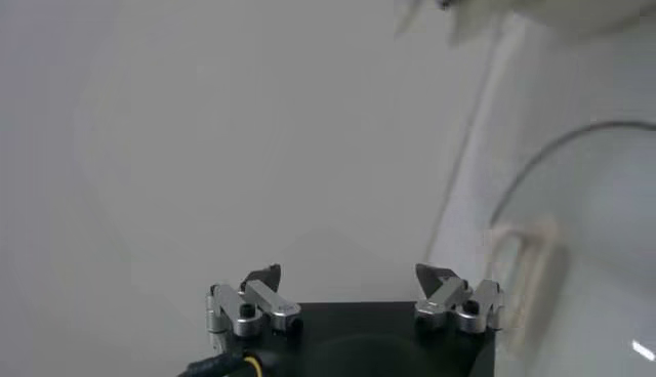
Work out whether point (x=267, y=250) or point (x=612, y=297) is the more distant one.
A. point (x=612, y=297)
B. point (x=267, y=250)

B. point (x=267, y=250)

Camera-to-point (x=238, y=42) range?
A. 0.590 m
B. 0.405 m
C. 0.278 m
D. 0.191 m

A. 0.590 m

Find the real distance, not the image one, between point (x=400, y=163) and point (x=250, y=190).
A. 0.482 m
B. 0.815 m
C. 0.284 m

C. 0.284 m

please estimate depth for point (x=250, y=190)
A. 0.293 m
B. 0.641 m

B. 0.641 m

